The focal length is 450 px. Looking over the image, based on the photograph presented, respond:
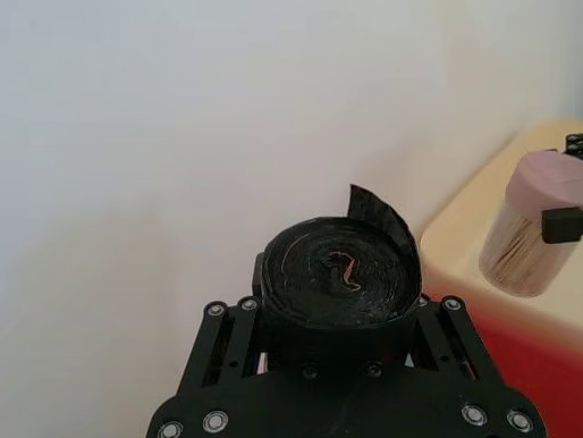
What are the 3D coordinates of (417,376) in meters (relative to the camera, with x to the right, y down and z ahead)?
(0.033, 0.041, 0.114)

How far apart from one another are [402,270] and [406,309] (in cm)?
1.5

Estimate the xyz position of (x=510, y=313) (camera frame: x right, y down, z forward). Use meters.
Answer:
(0.176, 0.076, 0.347)

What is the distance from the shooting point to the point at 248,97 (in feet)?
0.894

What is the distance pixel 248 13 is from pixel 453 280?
0.273 meters

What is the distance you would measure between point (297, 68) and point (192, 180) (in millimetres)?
107

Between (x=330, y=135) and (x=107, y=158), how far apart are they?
172 mm

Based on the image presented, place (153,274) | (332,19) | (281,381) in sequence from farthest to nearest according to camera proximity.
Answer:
(332,19)
(153,274)
(281,381)

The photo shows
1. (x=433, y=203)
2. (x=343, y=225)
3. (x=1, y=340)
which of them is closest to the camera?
(x=343, y=225)

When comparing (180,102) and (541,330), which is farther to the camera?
(541,330)

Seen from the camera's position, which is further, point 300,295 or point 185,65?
point 185,65

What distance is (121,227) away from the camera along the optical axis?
232 millimetres

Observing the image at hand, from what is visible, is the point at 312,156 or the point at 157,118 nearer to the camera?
the point at 157,118

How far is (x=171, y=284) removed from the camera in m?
0.263

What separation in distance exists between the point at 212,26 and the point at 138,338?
17.6 cm

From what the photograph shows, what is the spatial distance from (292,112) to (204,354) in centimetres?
20.3

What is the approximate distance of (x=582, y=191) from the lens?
20.9 centimetres

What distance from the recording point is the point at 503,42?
0.499 metres

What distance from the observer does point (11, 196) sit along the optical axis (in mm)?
191

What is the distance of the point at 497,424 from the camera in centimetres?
9.9

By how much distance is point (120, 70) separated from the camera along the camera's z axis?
0.213m

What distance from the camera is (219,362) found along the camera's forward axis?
0.140 m

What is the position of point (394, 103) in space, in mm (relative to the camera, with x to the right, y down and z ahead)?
(90, -101, 386)
